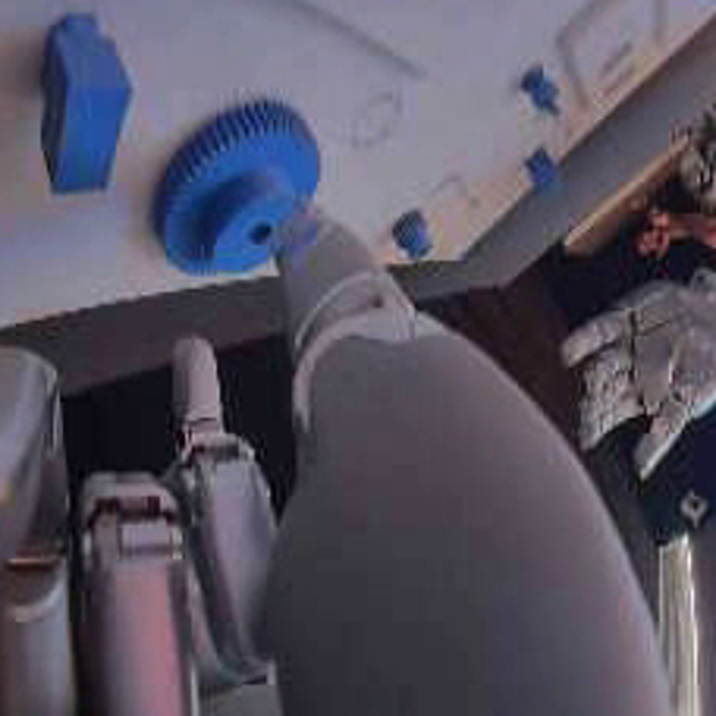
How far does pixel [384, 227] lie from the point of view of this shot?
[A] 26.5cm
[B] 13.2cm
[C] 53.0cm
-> [A]
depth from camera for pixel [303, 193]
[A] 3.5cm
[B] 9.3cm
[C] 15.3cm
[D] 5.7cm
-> [C]
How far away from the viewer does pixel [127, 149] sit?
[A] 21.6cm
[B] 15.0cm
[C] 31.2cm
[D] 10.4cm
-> [D]
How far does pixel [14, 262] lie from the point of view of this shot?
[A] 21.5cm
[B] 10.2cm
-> [B]
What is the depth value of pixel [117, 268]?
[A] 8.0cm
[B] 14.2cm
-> [B]
